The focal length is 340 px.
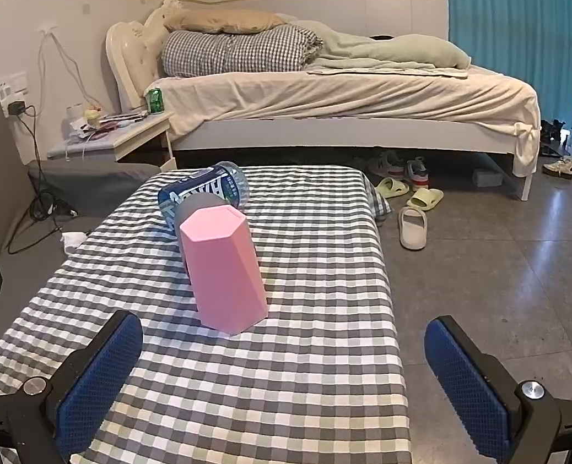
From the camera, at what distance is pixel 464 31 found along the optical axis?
2335mm

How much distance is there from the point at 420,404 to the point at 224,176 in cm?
68.2

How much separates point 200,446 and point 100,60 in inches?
69.96

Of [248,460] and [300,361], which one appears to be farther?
[300,361]

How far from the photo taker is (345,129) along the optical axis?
146.7 cm

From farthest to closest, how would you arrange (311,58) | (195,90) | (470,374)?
(311,58) → (195,90) → (470,374)

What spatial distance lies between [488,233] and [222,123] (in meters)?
1.302

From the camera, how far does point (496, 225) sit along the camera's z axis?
4.306 ft

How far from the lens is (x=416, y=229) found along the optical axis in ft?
4.191

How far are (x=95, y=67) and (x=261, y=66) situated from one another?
2.776 feet

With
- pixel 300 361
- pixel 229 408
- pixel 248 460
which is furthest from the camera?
pixel 300 361

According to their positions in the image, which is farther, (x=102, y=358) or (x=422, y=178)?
(x=422, y=178)

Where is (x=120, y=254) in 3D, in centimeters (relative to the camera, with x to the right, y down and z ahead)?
(-21.1, 3.0, 39.7)

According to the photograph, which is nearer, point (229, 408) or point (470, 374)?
point (470, 374)

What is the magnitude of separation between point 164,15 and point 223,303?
2198 mm

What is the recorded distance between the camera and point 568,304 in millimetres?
851

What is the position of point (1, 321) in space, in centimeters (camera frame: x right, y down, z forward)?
(-63.5, 21.1, 54.3)

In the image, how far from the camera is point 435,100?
1332mm

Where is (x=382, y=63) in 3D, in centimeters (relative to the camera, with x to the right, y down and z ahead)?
(54.7, -94.8, 169.9)

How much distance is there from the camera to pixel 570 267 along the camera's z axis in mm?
1003

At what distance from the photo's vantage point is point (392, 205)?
1532 mm

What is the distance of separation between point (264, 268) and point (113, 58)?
5.168 ft

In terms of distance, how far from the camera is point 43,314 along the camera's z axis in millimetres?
300
